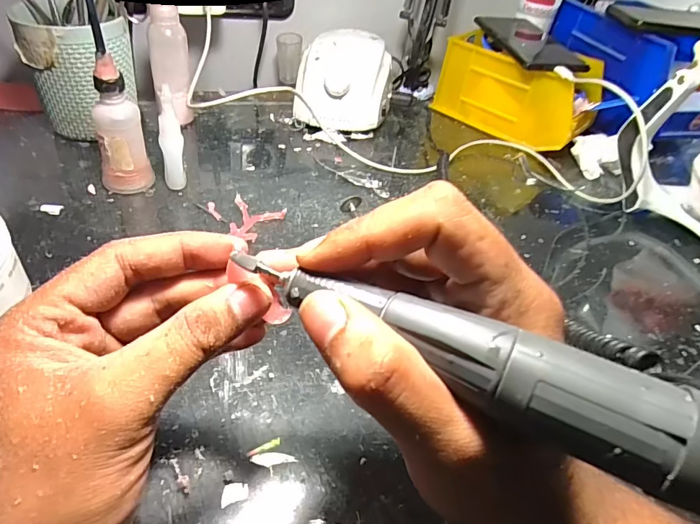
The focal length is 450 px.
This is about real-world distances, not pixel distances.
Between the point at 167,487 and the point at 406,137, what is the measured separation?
1.426ft

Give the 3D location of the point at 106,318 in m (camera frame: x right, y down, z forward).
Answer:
(-0.096, 0.022, 0.170)

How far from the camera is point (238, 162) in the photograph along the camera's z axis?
0.444m

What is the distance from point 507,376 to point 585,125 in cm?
52.6

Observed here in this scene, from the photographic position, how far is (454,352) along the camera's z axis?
0.416 ft

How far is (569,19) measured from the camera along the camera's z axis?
62.0 centimetres

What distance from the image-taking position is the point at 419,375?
123 mm

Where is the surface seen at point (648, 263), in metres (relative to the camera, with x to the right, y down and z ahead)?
(0.293, 0.002, 0.473)

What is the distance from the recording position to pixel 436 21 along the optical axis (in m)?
0.522

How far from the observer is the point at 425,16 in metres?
0.532

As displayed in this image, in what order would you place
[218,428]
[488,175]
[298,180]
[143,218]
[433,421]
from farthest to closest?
[488,175] > [298,180] > [143,218] > [218,428] > [433,421]

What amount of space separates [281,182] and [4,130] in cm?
28.6

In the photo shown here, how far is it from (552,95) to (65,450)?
52.9 centimetres

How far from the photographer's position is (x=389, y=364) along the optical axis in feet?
0.392

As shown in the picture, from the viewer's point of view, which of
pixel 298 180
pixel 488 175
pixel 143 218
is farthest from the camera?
pixel 488 175

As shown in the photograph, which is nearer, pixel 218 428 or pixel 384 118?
pixel 218 428

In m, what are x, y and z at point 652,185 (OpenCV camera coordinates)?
(0.281, -0.072, 0.449)

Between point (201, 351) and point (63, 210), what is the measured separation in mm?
276

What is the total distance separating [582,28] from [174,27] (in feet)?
1.652

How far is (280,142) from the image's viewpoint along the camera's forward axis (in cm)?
48.4

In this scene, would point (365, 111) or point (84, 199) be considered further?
point (365, 111)

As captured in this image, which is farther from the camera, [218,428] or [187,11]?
[187,11]

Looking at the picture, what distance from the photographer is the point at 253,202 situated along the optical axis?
1.313 feet
